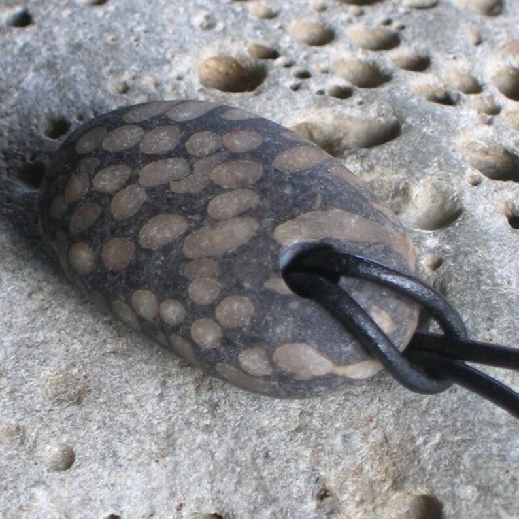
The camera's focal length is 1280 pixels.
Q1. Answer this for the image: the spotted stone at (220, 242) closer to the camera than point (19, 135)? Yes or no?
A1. Yes

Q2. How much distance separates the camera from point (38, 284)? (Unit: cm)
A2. About 14.7 cm

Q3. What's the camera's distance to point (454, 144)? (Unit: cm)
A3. About 16.3 cm

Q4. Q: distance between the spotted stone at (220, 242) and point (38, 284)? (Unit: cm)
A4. About 2.7 cm

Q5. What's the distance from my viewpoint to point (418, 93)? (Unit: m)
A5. About 0.172 m

